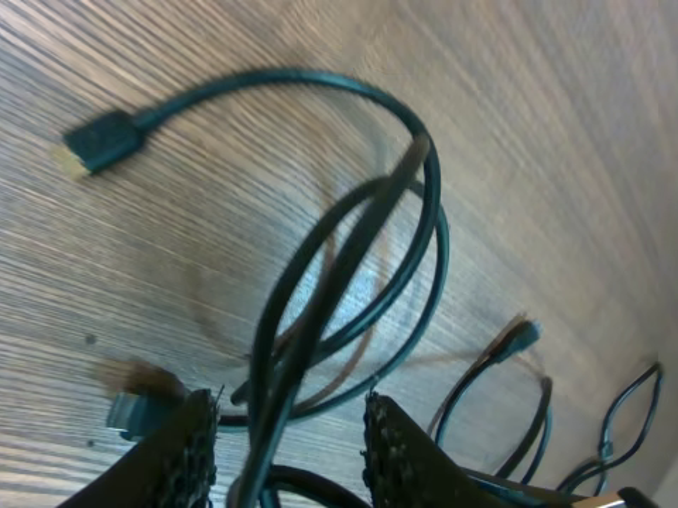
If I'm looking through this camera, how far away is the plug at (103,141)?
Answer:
About 14.5 centimeters.
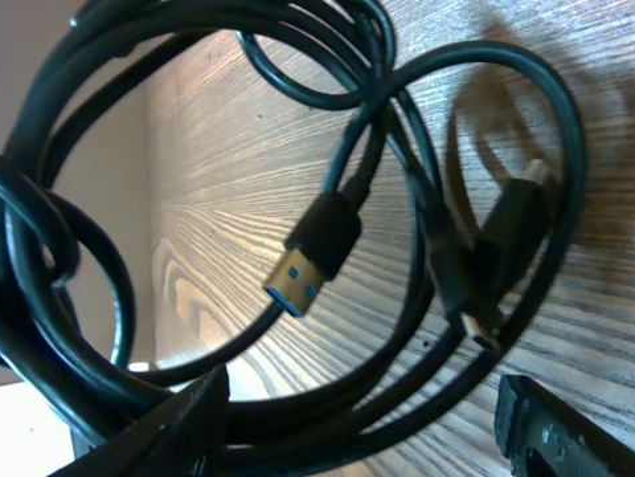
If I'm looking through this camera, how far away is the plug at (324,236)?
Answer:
About 12.2 centimeters.
